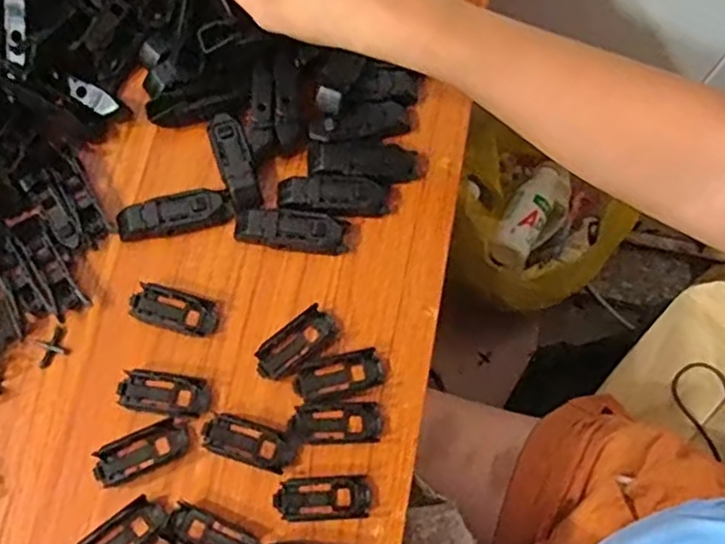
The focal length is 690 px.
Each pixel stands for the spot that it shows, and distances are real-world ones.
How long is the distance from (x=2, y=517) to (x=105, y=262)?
0.148m

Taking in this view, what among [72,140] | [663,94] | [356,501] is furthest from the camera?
[72,140]

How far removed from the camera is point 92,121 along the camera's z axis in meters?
0.426

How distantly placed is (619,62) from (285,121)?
7.36 inches

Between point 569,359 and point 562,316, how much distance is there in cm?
11.3

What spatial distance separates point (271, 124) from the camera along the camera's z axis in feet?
1.359

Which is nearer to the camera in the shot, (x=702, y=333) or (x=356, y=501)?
(x=356, y=501)

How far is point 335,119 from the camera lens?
42.5cm

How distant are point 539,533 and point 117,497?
1.025ft

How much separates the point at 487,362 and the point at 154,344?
2.375ft

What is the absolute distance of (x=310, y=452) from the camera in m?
0.373

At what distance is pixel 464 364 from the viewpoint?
103.3 cm

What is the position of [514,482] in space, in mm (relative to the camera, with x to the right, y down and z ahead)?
(117, 163, 538)

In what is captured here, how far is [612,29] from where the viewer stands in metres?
0.750

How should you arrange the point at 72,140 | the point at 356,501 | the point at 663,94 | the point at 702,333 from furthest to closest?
the point at 702,333 > the point at 72,140 > the point at 356,501 > the point at 663,94

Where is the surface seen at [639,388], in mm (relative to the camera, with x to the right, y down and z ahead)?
(277, 117, 702)

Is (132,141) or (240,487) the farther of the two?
(132,141)

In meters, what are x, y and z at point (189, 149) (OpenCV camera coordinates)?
(-0.112, -0.079, 0.438)

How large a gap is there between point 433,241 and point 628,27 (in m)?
0.465

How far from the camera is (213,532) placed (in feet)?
1.176

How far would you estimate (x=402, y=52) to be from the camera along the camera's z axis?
351 mm

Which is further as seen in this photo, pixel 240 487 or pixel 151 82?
pixel 151 82

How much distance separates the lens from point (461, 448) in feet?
1.783
